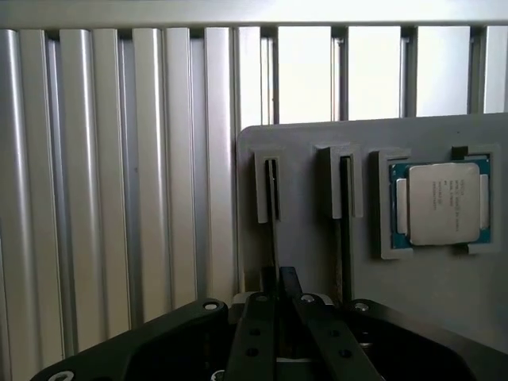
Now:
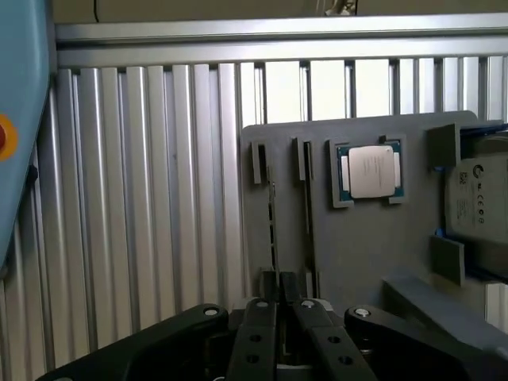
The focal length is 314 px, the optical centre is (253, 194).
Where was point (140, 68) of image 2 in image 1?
[81, 32]
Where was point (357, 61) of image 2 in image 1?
[421, 28]
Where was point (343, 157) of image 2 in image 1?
[399, 180]
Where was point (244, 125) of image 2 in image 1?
[243, 124]
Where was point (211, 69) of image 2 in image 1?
[193, 36]
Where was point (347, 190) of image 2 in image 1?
[404, 232]
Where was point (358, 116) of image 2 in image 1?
[420, 114]
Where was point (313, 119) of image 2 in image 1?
[351, 117]
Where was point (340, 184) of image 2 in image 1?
[392, 222]
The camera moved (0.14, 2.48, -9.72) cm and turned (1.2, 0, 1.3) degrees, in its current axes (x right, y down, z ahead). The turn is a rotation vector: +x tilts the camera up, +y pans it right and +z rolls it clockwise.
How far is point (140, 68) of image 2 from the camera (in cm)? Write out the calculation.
In image 1: (81, 32)
Lens distortion: small
Without the rotation = (81, 32) rotated by (-1.2, 0, -1.3) degrees = (79, 44)
Parallax in x = 79 - 140 = -61 px
Pixels from centre = 79 - 253 = -174 px
Depth = (focal length × move right - pixels from centre × move ahead) / parallax = (314 × 0.14 - (-174) × (-9.72)) / (-61) = (43.96 - 1691.28) / (-61) = -1647.32 / (-61) = 27.0 cm
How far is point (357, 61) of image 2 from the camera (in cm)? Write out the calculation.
In image 1: (421, 28)
Lens distortion: small
Without the rotation = (421, 28) rotated by (-1.2, 0, -1.3) degrees = (415, 33)
Parallax in x = 415 - 357 = 58 px
Pixels from centre = 415 - 253 = 162 px
Depth = (focal length × move right - pixels from centre × move ahead) / parallax = (314 × 0.14 - 162 × (-9.72)) / 58 = (43.96 - (-1574.64)) / 58 = 1618.6 / 58 = 27.9 cm
